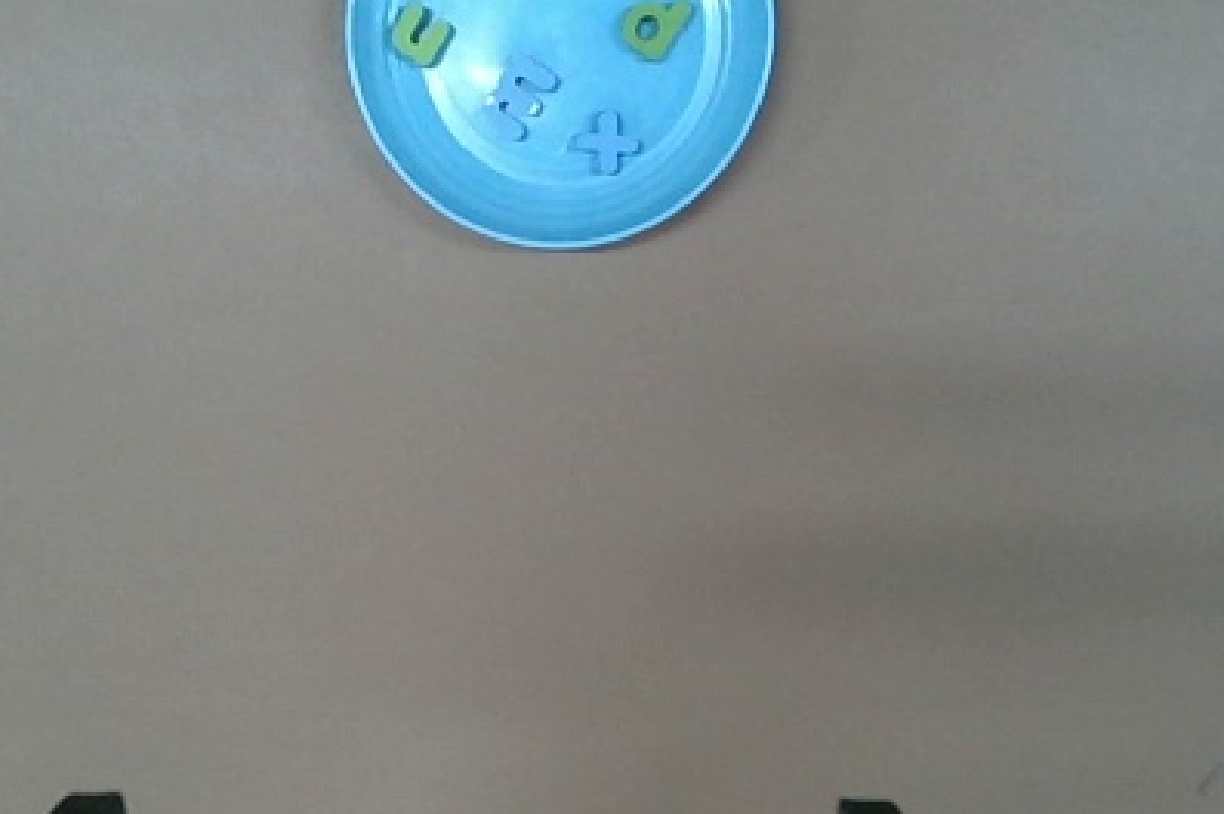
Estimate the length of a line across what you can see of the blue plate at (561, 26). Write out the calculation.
Real size: about 19.8 cm
Edge pixels: (346, 26), (772, 26)
Size in pixels = 772 - 346 = 426 px
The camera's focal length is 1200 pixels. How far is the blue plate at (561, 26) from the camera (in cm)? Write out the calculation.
Distance = focal length * real size / size in pixels = 1200 * 19.8 / 426 = 55.8 cm
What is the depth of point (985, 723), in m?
0.62
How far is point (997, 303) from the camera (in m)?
0.59
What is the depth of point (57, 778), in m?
0.65
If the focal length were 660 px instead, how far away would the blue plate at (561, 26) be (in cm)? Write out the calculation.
Distance = focal length * real size / size in pixels = 660 * 19.8 / 426 = 30.7 cm
